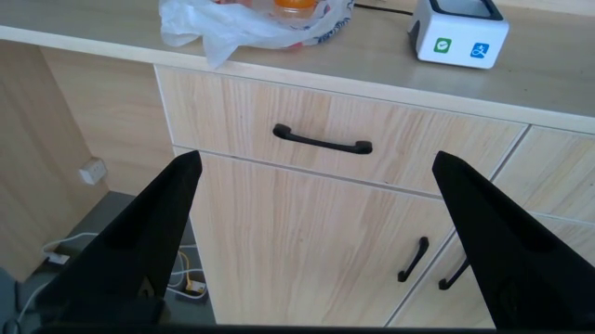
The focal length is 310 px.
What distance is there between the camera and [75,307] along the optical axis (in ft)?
0.20

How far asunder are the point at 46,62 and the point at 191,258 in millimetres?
853

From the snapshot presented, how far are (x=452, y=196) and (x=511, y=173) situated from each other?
1.168ft

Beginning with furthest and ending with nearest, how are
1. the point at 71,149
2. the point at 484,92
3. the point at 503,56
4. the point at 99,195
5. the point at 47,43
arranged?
the point at 99,195 > the point at 71,149 > the point at 503,56 > the point at 47,43 > the point at 484,92

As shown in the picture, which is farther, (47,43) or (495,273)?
(47,43)

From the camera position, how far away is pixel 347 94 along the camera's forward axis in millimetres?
366

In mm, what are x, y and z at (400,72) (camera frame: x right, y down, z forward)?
(126, -122, 381)

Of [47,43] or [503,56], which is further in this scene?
[503,56]

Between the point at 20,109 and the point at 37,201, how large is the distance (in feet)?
1.16

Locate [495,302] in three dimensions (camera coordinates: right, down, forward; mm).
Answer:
(55, 37, 87)

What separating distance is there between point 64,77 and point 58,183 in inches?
16.34

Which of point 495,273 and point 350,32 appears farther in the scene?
point 350,32

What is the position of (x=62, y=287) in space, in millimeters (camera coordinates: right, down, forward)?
(-49, 24, 65)

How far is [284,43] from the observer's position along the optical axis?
36.9 centimetres

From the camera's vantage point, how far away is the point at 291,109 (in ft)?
1.30

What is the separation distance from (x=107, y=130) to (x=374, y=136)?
1.17m

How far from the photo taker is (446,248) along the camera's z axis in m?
0.51

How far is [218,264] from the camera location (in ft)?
2.35

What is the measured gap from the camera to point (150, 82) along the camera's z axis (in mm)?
1011

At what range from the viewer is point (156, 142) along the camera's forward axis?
1.19m

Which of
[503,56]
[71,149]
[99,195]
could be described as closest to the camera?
[503,56]

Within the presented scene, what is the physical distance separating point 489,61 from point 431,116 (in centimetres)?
11.9

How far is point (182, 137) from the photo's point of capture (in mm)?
469
